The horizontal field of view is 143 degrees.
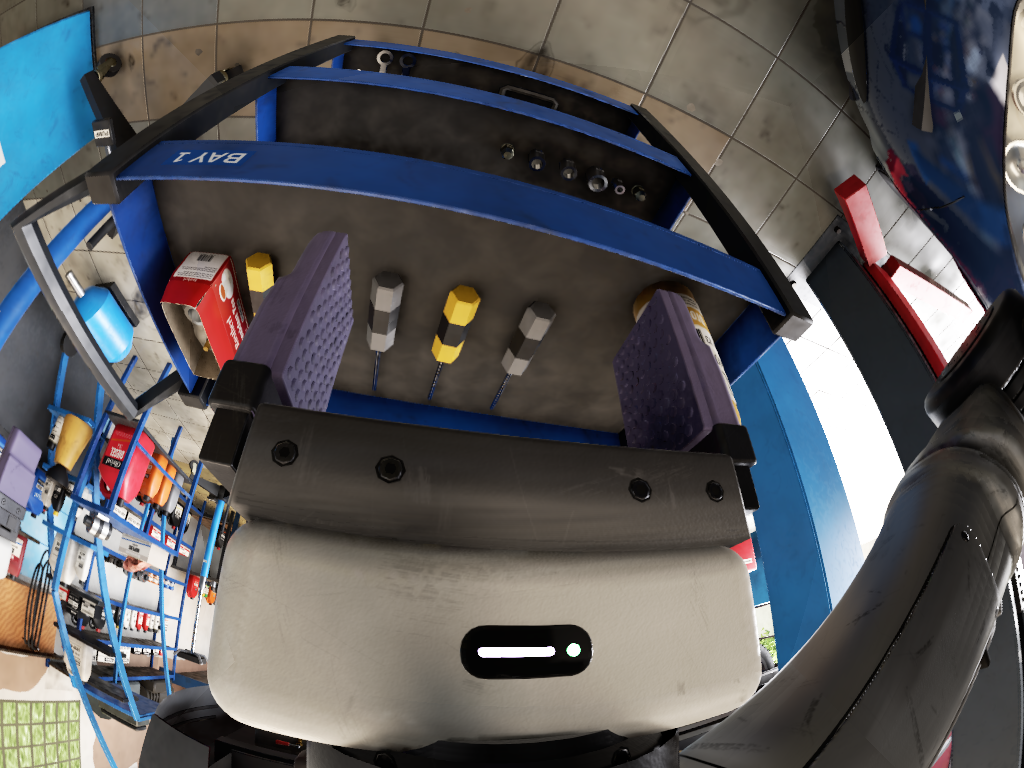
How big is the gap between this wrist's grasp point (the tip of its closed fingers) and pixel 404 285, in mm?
320

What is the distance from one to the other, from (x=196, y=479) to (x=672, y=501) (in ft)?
9.987

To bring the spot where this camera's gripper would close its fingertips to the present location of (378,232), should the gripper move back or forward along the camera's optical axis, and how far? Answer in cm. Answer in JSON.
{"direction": "forward", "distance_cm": 23.4}

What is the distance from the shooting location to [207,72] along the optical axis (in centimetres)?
69.5

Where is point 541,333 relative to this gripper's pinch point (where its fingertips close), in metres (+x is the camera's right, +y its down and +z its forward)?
(0.036, -0.029, 0.313)

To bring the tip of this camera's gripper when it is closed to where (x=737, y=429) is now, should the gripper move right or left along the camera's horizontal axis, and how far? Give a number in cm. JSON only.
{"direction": "right", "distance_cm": 6.1}

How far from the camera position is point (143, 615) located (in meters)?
2.335

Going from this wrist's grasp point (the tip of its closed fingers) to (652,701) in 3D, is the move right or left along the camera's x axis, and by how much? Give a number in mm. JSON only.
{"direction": "right", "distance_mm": 26}

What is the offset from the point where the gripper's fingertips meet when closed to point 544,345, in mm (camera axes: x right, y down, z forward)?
(44, -21, 369)

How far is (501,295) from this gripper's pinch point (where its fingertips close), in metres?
0.312

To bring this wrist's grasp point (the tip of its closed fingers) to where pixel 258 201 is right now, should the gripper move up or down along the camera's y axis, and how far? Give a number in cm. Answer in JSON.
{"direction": "up", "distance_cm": 15.1}

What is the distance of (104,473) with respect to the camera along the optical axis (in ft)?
4.365

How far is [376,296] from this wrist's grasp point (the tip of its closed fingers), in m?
0.303

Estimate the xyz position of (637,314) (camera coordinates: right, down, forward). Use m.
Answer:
(0.135, -0.075, 0.424)

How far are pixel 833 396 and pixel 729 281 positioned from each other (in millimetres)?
2478

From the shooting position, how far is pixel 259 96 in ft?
1.307

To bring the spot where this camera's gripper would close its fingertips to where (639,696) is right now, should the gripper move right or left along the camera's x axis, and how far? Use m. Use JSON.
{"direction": "right", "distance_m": 0.023}

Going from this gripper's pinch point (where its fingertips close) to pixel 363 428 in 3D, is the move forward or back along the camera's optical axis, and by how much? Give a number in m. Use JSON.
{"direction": "back", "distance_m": 0.064}

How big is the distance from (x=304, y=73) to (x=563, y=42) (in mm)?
676

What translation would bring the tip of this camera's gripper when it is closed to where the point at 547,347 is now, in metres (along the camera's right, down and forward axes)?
(0.048, -0.019, 0.372)
